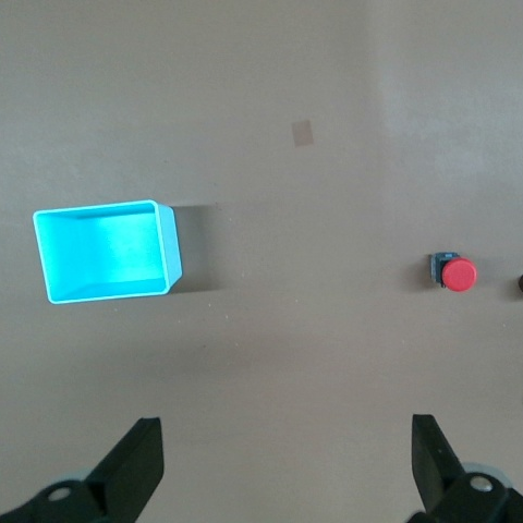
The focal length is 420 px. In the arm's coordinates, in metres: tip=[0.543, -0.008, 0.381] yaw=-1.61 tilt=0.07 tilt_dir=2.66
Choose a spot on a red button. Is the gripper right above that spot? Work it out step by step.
Red button: at (459, 275)
Where the gripper would land: (316, 269)
Error right in the picture ≈ 0.162 m
Error up in the picture ≈ 0.002 m
Picture right, in the arm's axes = (cos(yaw), sin(yaw)) = (cos(-1.61), sin(-1.61)) = (-0.039, -0.999)
Picture up, in the arm's axes = (-sin(yaw), cos(yaw)) = (0.999, -0.039)
Move = error right * picture right + error up * picture up = 0.162 * (-0.039, -0.999) + 0.002 * (0.999, -0.039) = (-0.004, -0.162) m
Goal = tip + move = (0.543, -0.008) + (-0.004, -0.162) = (0.539, -0.170) m
Length of the move = sqrt((-0.004)^2 + (-0.162)^2) = 0.162 m
Lined up (within 0.02 m)? 0.162 >= 0.02, so no
